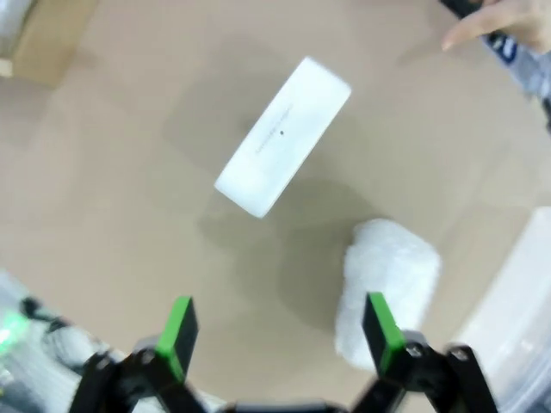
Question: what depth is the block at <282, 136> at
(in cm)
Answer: approximately 23.9 centimeters

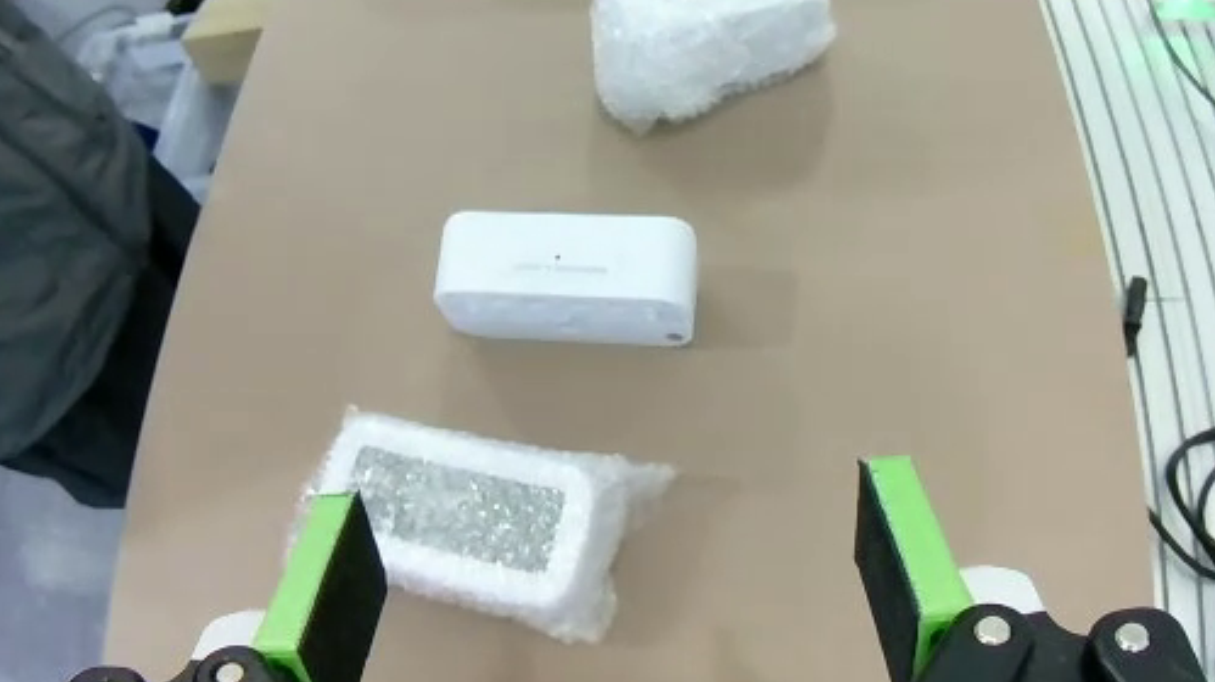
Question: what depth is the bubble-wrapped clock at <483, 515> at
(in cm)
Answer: approximately 40.2 centimeters

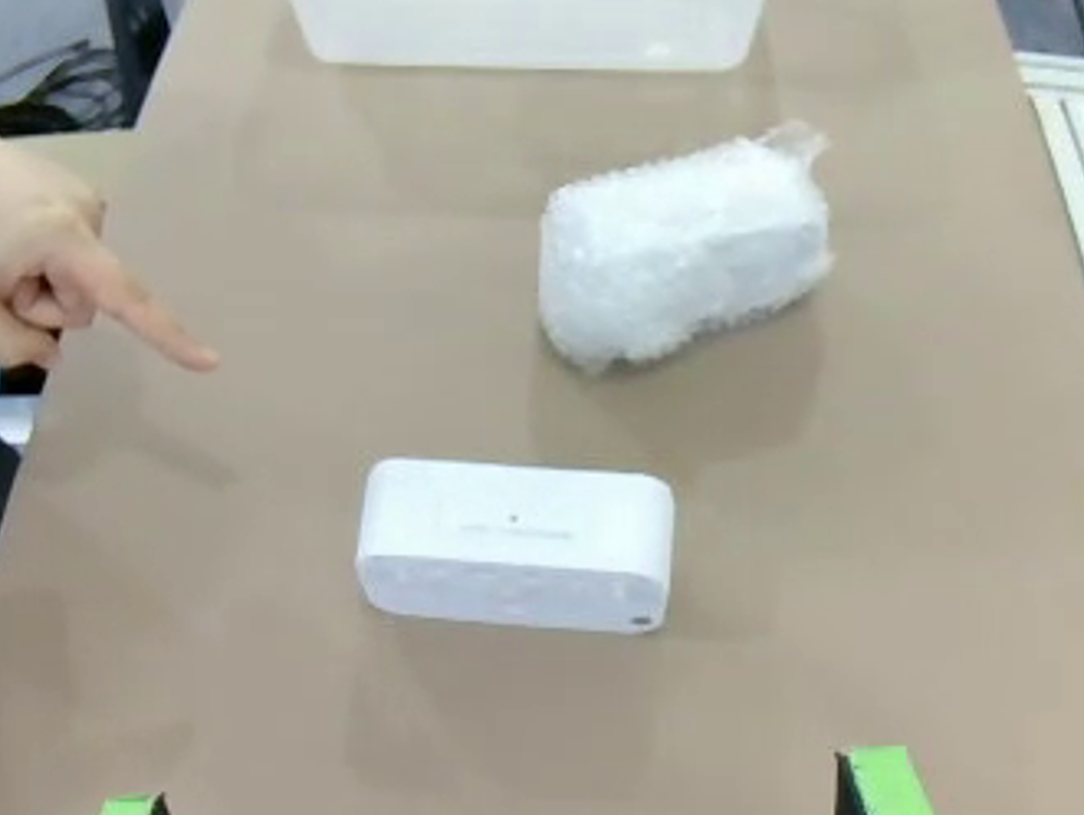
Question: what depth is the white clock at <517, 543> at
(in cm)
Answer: approximately 49.5 centimeters

